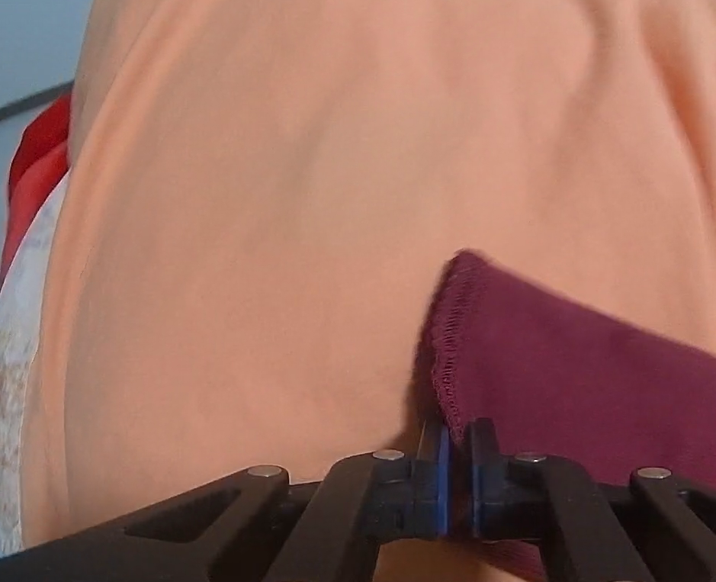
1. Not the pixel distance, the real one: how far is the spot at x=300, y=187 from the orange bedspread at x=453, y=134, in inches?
Roughly 2.6 inches in a straight line.
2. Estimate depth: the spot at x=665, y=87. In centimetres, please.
26.0 centimetres or so.
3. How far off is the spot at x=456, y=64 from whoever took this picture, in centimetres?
Close to 24.0 centimetres.
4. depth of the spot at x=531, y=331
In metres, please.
Roughly 0.188 metres from the viewpoint.
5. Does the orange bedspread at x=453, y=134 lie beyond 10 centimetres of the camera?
yes
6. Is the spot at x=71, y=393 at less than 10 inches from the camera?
yes
